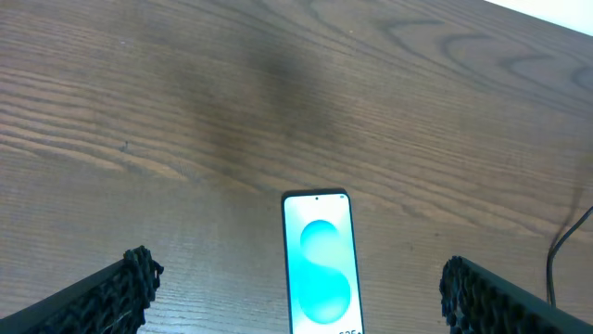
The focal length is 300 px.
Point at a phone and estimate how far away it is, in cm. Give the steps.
Location: (320, 250)
Endpoints: (285, 264), (355, 260)
Size in the image = √((355 - 285)² + (264 - 260)²) = 70 px
True size ≈ 7.5 cm
Depth = focal length × true size / size in the image = 300 × 7.5 / 70 = 32.1 cm
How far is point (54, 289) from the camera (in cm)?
26.0
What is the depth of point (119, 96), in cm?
30.6
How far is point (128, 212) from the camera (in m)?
0.286
